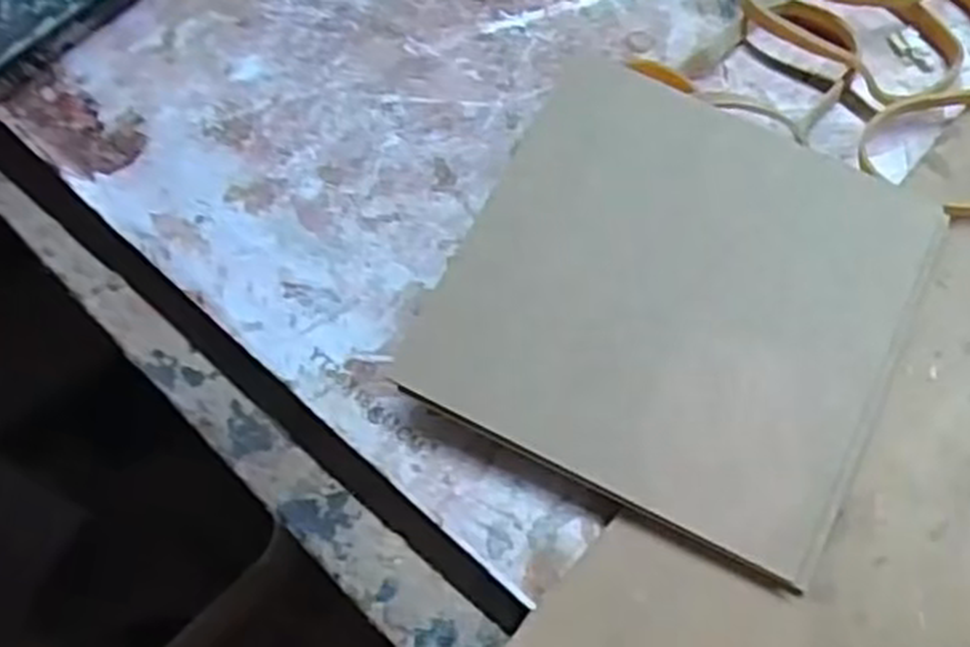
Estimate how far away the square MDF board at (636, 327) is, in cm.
23.9
